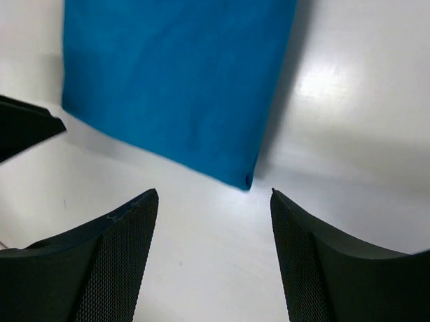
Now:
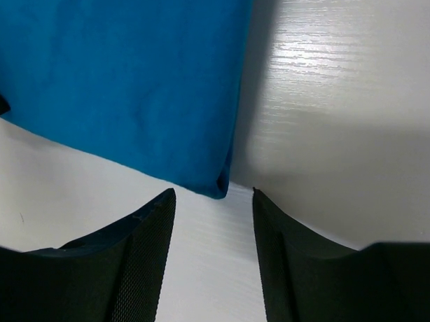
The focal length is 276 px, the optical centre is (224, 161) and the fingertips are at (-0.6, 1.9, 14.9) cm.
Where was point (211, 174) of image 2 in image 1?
[243, 169]
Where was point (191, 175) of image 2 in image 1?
[226, 171]
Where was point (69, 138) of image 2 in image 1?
[131, 136]
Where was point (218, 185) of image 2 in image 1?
[246, 180]
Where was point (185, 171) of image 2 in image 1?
[222, 168]
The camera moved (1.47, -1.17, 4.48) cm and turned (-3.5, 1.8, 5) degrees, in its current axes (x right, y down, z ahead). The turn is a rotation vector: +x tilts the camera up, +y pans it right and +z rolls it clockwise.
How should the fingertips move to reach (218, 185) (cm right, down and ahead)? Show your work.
Same point in image 1: (246, 180)
Lens distortion: small
Corrected for the turn = (246, 180) rotated by (3.5, -1.8, -5) degrees = (238, 162)
Disparity in y = 162 − 185 = -23 px
Pixels from centre = 162 − 161 = 1 px
Depth = (focal length × move down − pixels from centre × move ahead) / disparity = (276 × (-1.17) − 1 × 4.48) / (-23) = (-322.92 − 4.48) / (-23) = -327.4 / (-23) = 14.2 cm
Right of the camera = (x − centre x) × depth / focal length = (218 − 224) × 14.2 / 276 = -0.3 cm
Down from the camera = (y − centre y) × depth / focal length = (185 − 161) × 14.2 / 276 = 1.2 cm
From the fingertips = (right, down, depth) − fingertips = (-0.3, 1.2, 14.2) − (-0.6, 1.9, 14.9) = (0.3, -0.7, -0.7) cm
Between the fingers? yes
